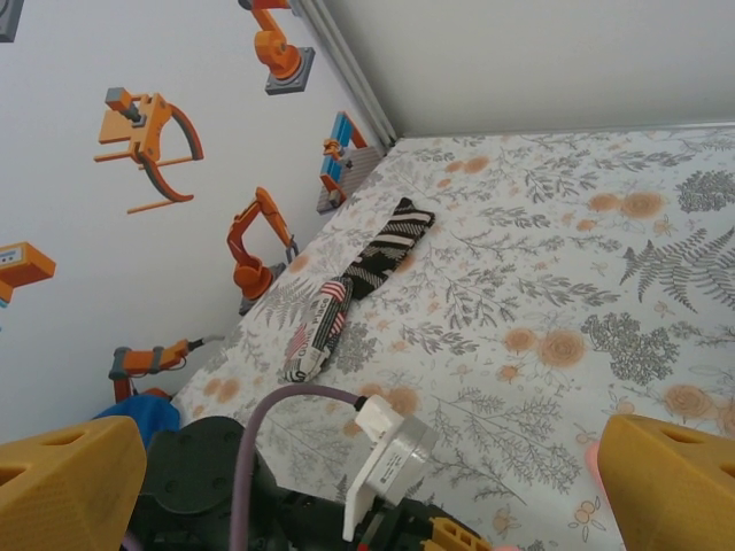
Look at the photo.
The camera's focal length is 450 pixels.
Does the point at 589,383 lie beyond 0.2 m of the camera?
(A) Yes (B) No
(A) Yes
